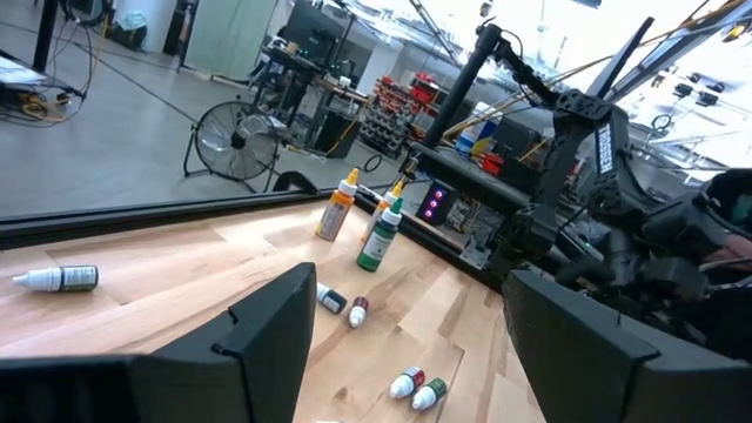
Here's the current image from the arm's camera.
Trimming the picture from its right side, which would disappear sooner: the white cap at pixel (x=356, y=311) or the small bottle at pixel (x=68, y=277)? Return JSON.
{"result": "the white cap"}
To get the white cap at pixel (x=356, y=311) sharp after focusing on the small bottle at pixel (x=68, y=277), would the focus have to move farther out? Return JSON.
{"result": "yes"}
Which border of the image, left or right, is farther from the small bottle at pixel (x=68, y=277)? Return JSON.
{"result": "right"}
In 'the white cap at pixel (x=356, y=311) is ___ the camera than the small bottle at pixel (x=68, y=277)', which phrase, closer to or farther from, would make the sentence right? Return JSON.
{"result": "farther from"}
